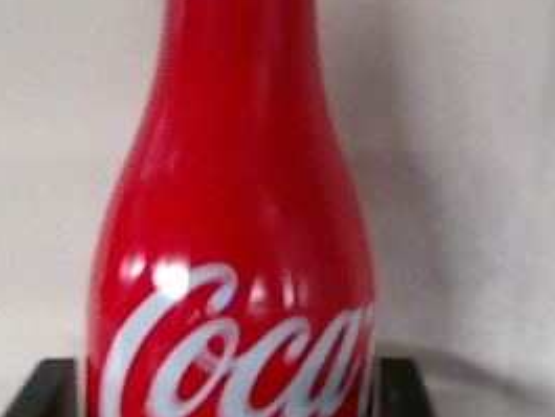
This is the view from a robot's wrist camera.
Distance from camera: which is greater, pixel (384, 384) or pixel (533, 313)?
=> pixel (533, 313)
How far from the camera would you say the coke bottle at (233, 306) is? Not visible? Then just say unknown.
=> about 4.9 inches
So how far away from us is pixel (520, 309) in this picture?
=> about 6.6 inches
